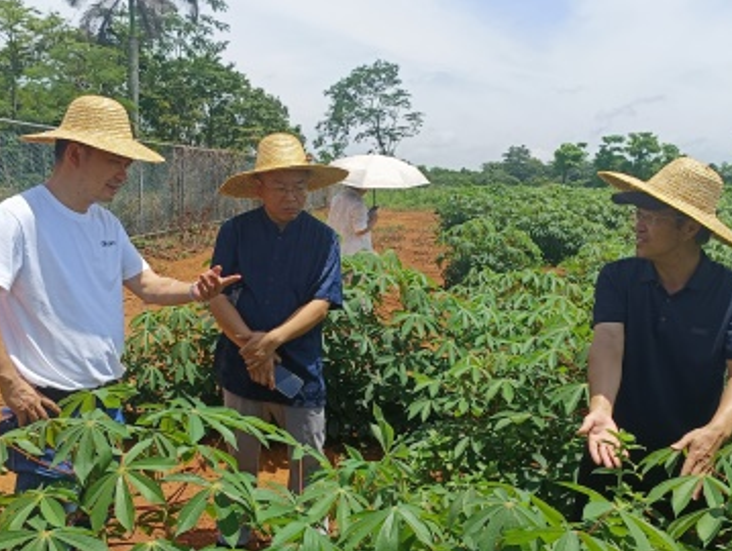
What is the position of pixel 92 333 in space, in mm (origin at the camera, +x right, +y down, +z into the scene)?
(-731, 157, 2093)

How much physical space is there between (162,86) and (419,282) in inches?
1038

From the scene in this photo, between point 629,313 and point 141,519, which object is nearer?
point 141,519

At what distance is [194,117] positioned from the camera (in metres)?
29.5

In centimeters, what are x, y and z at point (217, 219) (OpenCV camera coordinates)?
(-306, -114, 1624)

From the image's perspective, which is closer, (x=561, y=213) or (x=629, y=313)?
(x=629, y=313)

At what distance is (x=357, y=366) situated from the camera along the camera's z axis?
13.5ft

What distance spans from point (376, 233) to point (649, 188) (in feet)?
55.9

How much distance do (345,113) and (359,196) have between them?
172 feet

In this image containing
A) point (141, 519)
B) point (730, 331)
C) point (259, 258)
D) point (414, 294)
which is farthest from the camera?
point (414, 294)

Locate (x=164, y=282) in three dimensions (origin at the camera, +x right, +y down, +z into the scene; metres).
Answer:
(-0.64, 0.02, 2.50)

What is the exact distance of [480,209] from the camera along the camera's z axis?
47.5 ft

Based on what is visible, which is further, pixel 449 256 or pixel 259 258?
pixel 449 256

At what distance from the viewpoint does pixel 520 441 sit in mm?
2777

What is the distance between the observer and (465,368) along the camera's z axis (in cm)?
289

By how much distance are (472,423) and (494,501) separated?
163cm

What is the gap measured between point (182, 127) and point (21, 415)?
28.5 m

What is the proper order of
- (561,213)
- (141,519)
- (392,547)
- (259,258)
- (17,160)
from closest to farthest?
(392,547) < (141,519) < (259,258) < (17,160) < (561,213)

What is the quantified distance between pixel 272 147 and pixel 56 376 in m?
1.09

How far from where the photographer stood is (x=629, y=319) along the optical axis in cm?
215

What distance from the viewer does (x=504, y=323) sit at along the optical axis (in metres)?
3.69

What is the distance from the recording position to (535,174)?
2562 inches

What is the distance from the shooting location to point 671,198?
2055mm
